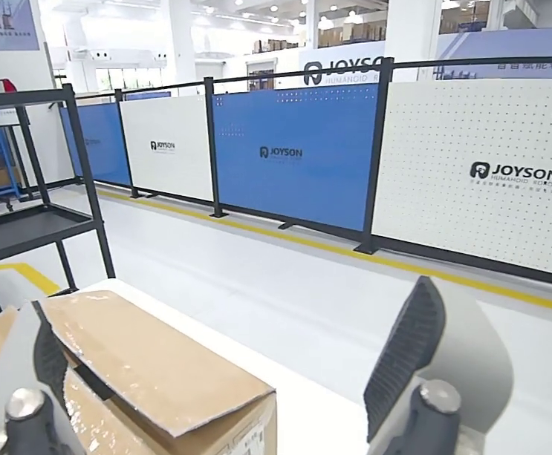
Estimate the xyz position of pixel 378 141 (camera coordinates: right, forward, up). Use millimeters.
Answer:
(638, 2422, 527)

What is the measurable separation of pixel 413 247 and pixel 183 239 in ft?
5.339

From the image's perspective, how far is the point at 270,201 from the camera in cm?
304.4

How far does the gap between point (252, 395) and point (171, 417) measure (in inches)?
2.75

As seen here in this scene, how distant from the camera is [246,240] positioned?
2.678m

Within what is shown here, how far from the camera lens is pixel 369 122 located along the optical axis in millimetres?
2435

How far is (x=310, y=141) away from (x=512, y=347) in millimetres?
1789

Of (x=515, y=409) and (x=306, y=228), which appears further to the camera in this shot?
(x=306, y=228)

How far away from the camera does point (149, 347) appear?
1.147 ft

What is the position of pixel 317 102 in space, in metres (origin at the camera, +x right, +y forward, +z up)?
(0.267, 2.603, 0.844)

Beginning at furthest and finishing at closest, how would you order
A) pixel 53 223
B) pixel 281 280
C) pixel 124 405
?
pixel 281 280 > pixel 53 223 > pixel 124 405

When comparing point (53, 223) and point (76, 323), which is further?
point (53, 223)

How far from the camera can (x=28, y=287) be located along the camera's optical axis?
6.351 feet

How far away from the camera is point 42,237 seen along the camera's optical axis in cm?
86.4

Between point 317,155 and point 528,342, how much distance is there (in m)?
1.707

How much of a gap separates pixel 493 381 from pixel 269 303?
72.63 inches

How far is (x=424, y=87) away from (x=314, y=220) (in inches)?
45.66

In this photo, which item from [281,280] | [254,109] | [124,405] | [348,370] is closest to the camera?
[124,405]

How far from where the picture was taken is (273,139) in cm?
288.5

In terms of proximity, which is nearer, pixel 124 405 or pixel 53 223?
pixel 124 405

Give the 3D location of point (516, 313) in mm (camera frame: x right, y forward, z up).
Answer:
(1170, 1806, -432)

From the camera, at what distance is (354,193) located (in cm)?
262.8

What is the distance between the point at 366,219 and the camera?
8.543 ft
